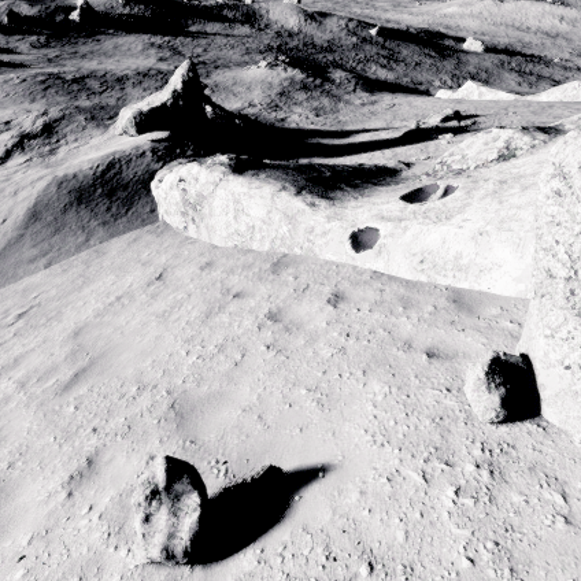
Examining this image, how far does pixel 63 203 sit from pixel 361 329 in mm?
13108

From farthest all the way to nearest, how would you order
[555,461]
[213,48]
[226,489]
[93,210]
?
[213,48] > [93,210] > [226,489] > [555,461]

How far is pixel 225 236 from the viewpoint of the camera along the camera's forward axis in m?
11.6

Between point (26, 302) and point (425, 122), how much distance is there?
72.4ft

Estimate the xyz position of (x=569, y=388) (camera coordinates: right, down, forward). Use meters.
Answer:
(2.33, 0.82, 3.45)

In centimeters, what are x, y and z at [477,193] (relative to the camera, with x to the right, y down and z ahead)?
(335, -173, 745)

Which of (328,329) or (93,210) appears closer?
(328,329)

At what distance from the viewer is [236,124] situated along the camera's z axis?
79.3 feet

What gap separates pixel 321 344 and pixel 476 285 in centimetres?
248

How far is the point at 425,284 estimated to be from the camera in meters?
6.95

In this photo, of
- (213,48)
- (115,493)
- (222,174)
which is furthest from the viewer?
(213,48)

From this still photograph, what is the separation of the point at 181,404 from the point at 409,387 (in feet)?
9.60

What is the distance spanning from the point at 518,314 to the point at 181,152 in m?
16.2

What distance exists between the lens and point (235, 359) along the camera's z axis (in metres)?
6.45

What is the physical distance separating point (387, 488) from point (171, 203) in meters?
11.2

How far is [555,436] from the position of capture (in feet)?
11.8

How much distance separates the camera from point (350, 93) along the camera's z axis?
46636 mm

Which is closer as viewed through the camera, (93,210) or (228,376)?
(228,376)

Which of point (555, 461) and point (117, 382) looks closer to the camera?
point (555, 461)

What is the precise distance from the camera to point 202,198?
1213 cm

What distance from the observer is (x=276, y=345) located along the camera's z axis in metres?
6.46

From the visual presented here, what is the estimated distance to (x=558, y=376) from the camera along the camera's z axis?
3522mm

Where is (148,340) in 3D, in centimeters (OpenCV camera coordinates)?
(-236, 84, 779)
